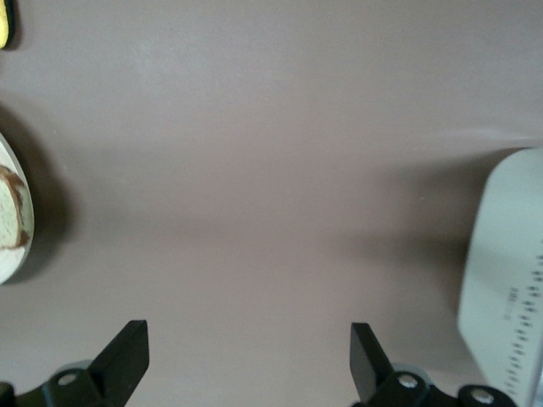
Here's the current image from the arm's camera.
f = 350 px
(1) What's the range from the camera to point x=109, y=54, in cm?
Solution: 41.6
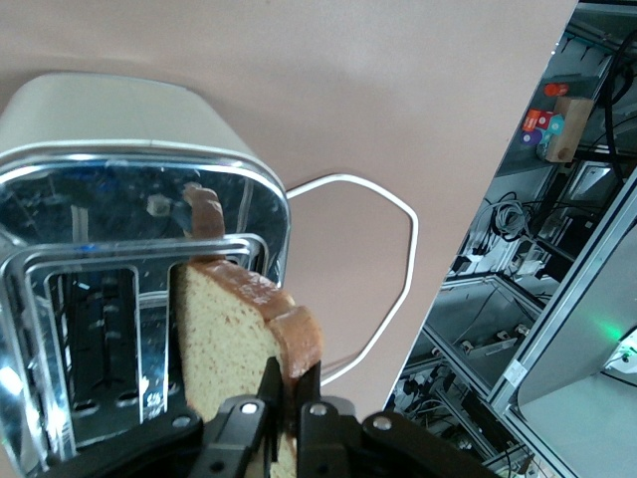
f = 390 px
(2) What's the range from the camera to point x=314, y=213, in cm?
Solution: 45.4
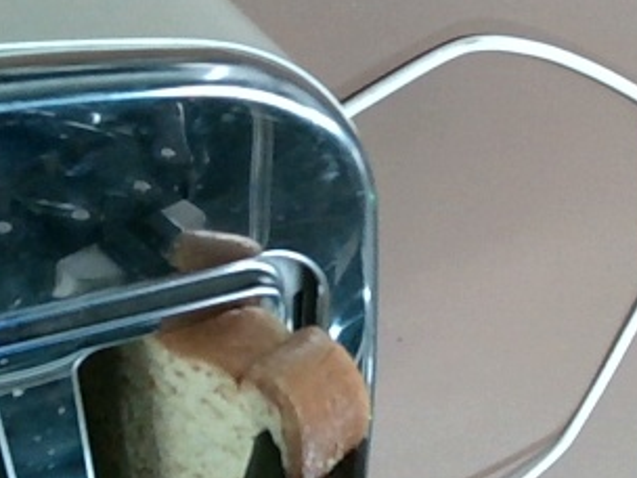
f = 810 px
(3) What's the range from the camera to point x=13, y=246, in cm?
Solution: 14.1
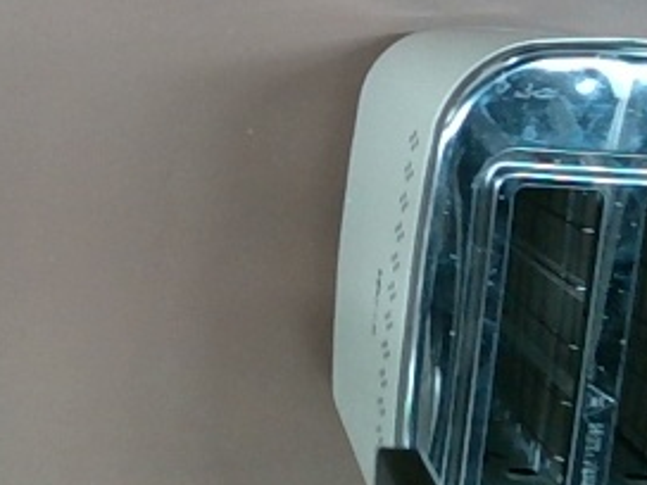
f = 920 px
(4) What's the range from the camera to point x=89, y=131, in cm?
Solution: 51.6
